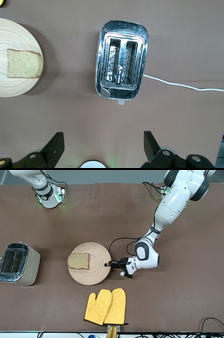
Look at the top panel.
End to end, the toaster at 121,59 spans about 24.5 centimeters.
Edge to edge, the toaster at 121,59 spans 15.5 centimeters.
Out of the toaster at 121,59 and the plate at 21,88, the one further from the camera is the plate.
